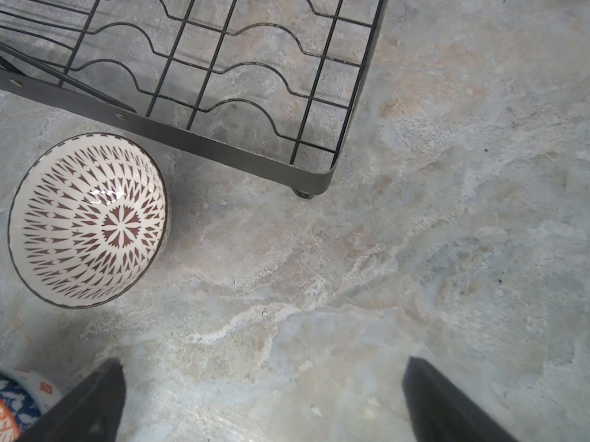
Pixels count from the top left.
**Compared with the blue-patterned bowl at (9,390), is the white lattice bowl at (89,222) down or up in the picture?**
up

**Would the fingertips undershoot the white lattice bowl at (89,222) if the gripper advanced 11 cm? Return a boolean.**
true

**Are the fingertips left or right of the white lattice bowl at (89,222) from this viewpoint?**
right

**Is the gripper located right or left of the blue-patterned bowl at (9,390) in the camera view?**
right

